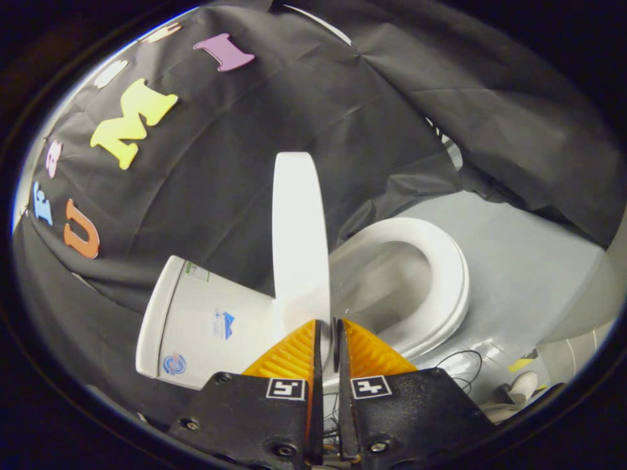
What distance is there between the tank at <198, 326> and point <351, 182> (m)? About 0.940 meters
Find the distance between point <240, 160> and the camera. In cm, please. About 78.9 centimeters
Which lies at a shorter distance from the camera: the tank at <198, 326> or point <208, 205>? The tank at <198, 326>
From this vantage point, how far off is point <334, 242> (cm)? About 117.3 centimeters
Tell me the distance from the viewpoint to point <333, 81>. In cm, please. About 63.2 centimeters
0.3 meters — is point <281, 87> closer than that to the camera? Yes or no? No
